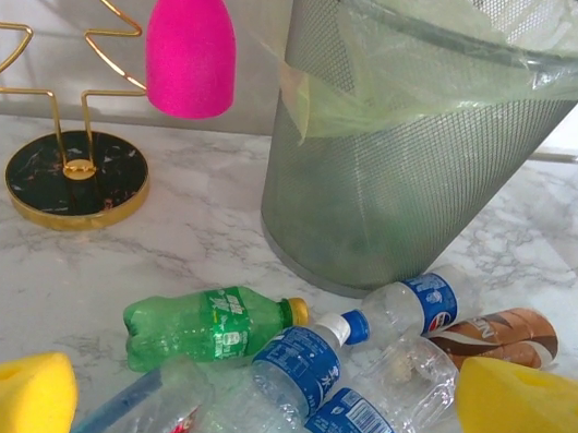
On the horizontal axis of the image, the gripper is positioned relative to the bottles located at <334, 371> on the left.
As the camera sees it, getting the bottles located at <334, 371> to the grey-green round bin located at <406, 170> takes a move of 5.0 centimeters to the right, 15.9 centimeters up and 2.5 centimeters back.
